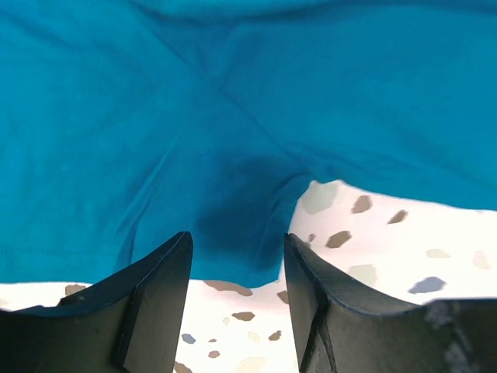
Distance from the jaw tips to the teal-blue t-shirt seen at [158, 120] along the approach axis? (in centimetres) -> Still 3.8 centimetres.
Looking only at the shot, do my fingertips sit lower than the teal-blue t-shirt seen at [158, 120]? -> Yes.
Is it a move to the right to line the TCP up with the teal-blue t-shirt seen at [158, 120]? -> no
